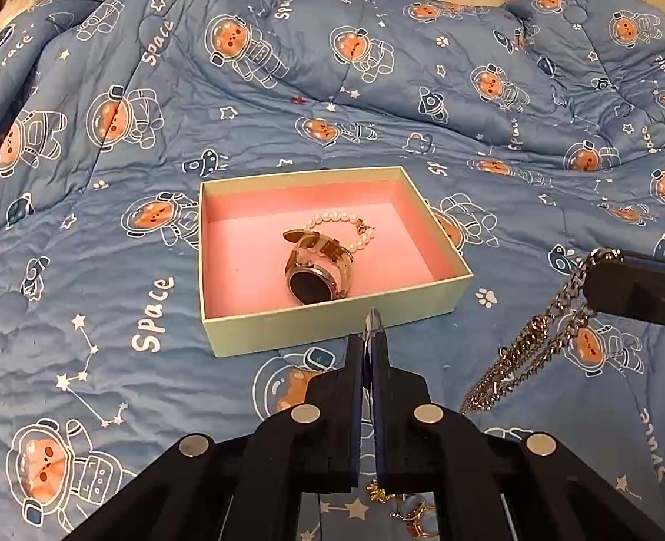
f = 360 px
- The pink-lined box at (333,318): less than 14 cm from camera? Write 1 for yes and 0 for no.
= 0
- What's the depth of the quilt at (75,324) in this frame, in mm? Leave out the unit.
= 240
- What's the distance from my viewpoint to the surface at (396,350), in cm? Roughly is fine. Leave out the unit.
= 27
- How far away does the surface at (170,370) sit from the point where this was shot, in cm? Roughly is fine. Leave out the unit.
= 23
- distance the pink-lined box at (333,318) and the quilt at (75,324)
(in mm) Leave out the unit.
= 214
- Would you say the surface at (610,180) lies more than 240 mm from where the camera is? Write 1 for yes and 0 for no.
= 1
